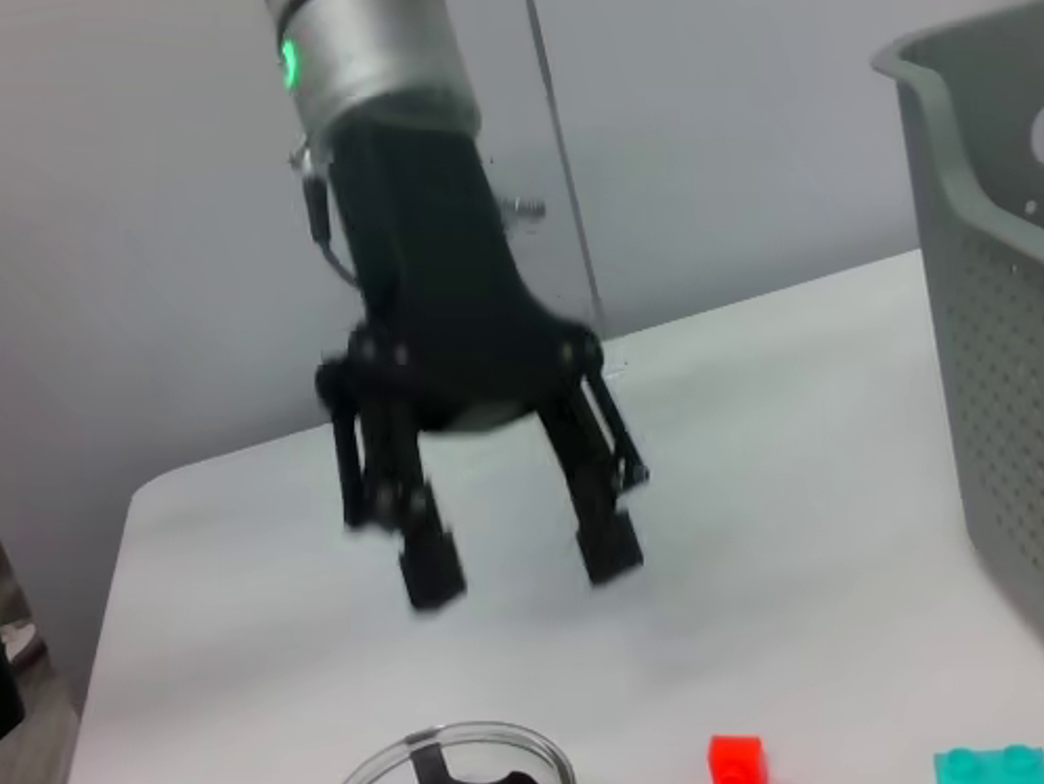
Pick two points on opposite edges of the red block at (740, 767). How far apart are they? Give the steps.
Real span ≈ 1.7 cm
Endpoints: (711, 767), (766, 767)
Apparent span = 766 - 711 = 55 px
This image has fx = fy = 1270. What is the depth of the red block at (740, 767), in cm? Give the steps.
Distance = focal length × real span / apparent span = 1270 × 1.7 / 55 = 39.3 cm
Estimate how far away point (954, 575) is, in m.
0.482
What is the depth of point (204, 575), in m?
0.631
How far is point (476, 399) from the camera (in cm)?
38.3
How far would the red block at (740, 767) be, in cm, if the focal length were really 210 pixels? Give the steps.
Distance = focal length × real span / apparent span = 210 × 1.7 / 55 = 6.5 cm
